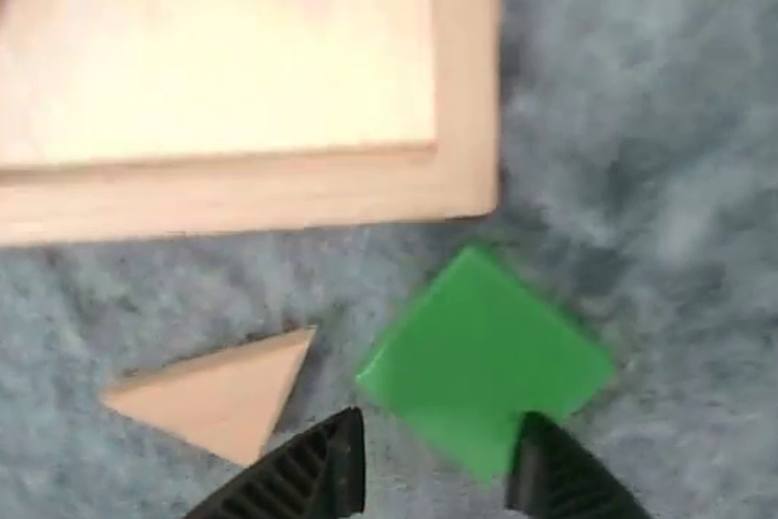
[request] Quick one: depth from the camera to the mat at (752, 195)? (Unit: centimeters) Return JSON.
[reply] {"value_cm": 12}
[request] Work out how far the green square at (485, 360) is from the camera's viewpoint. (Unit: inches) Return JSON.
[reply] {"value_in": 5}
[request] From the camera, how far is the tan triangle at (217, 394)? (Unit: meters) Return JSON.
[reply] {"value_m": 0.13}
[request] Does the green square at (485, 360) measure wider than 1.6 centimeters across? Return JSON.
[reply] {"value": true}
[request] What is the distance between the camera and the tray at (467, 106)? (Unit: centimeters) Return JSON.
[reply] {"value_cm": 10}
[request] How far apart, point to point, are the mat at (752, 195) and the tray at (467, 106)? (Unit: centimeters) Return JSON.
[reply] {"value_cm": 5}
